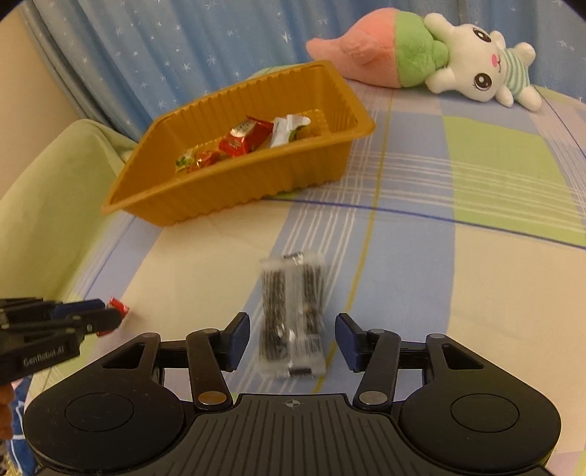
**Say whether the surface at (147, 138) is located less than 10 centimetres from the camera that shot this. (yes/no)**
no

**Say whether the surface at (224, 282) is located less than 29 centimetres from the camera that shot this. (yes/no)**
yes

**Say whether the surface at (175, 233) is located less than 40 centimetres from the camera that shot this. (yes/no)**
yes

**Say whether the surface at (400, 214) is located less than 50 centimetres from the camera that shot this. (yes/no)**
yes

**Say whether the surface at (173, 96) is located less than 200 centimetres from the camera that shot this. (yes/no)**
yes

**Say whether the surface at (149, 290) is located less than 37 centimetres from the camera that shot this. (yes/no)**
yes

